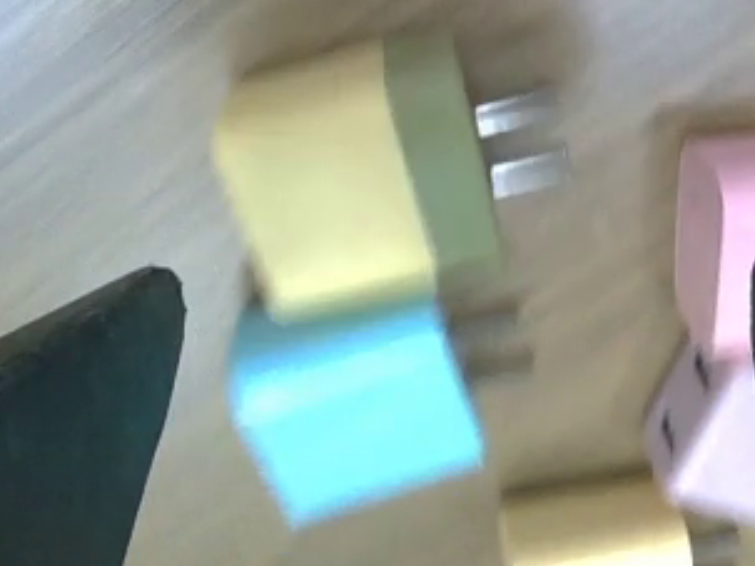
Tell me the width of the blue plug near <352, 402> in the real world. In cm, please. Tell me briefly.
To fit around the blue plug near <352, 402>, the fingers should spread 4.3 cm.
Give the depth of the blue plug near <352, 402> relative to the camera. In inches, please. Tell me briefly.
From where the picture was taken, the blue plug near <352, 402> is about 7.4 in away.
